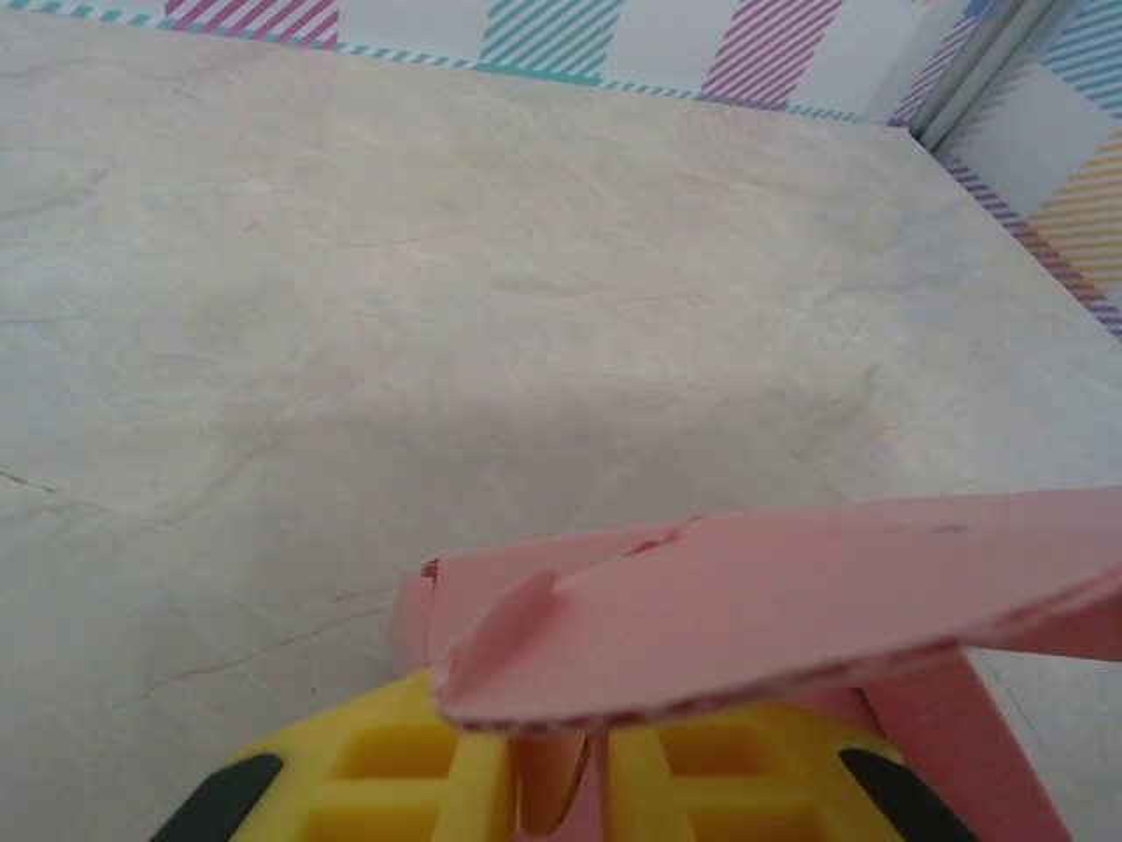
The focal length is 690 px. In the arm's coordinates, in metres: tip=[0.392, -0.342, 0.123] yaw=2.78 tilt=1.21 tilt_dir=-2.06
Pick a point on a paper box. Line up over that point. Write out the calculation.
Paper box: at (789, 614)
Spot straight below the gripper: (417, 835)
Error right in the picture ≈ 0.007 m
Error up in the picture ≈ -0.009 m (as if seen from straight overhead; perspective puts the point's pixel above the landing spot)
Picture right, in the arm's axes = (cos(yaw), sin(yaw)) = (cos(2.78), sin(2.78)) = (-0.935, 0.354)
Picture up, in the arm's axes = (-sin(yaw), cos(yaw)) = (-0.354, -0.935)
Move = error right × picture right + error up × picture up = 0.007 × (-0.935, 0.354) + (-0.009) × (-0.354, -0.935) = (-0.003, 0.011) m
Target = tip + move = (0.392, -0.342) + (-0.003, 0.011) = (0.389, -0.331) m
Distance to move = √((-0.003)² + 0.011²) = 0.011 m
Lined up before the move (within 0.02 m)? 0.011 < 0.02, so yes
